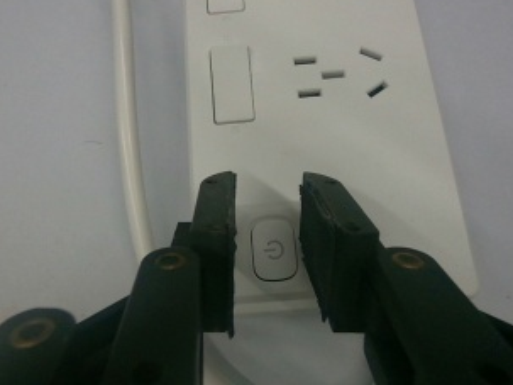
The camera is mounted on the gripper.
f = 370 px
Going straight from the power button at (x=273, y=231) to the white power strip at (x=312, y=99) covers 2 inches.
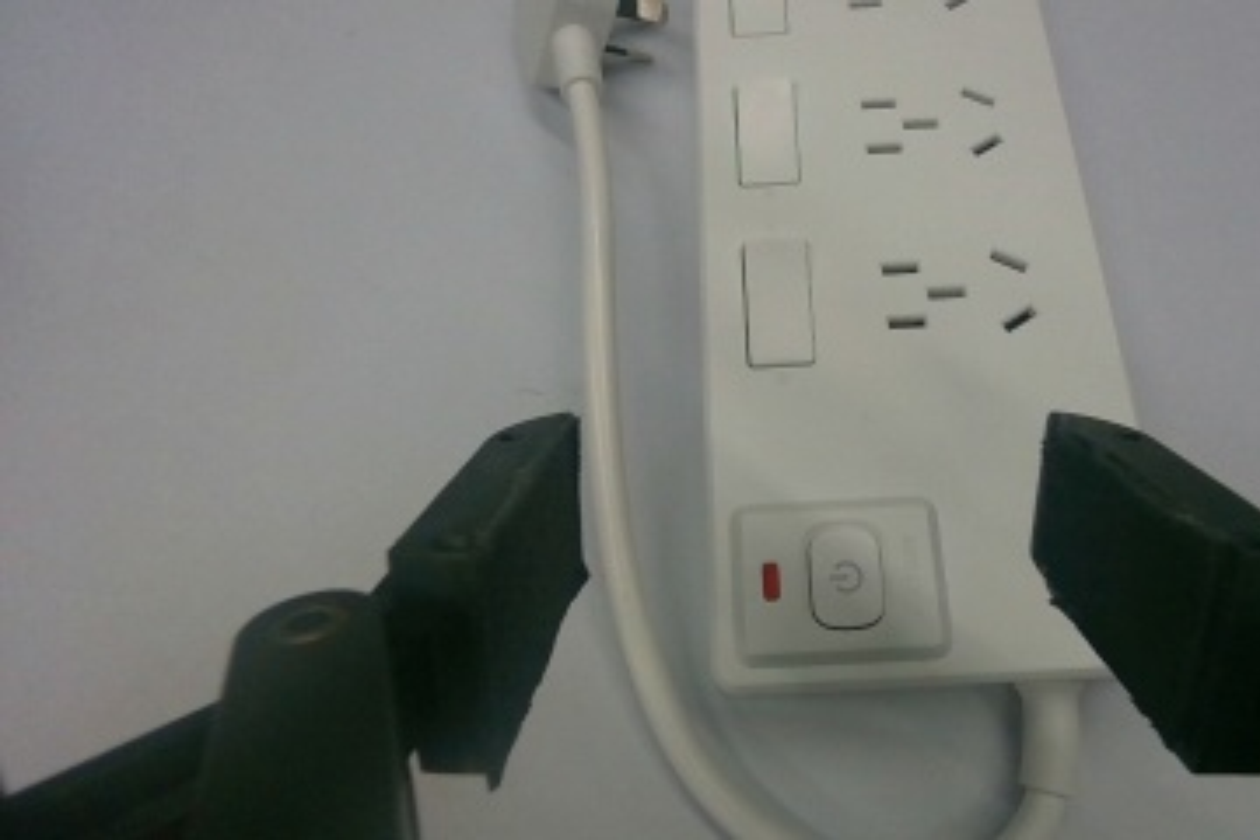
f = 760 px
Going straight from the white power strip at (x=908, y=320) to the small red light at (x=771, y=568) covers 2 inches.
